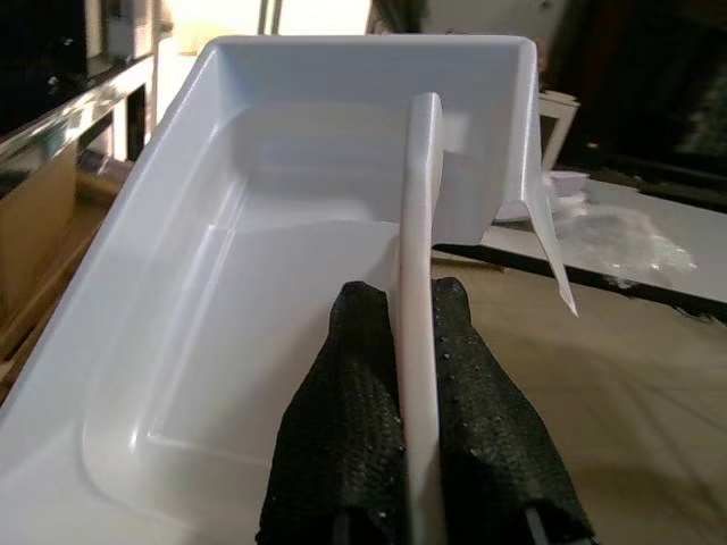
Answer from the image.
From the viewpoint of this photo, the spot at [83, 324] is 13.3 centimeters away.
Of the spot at [248, 151] and the spot at [192, 336], the more remote from the camera is the spot at [248, 151].
Seen from the camera, of the spot at [42, 399] and the spot at [490, 103] the further one is the spot at [490, 103].
From the look of it, the spot at [364, 223] is 17.1 centimeters from the camera.
The spot at [331, 229] lies at roughly 17.1 centimeters from the camera.
From the spot at [331, 229] to the spot at [364, 223] it is 1.3 centimeters.
The segment joining the spot at [42, 399] and the spot at [192, 336] has a length of 4.4 centimeters.
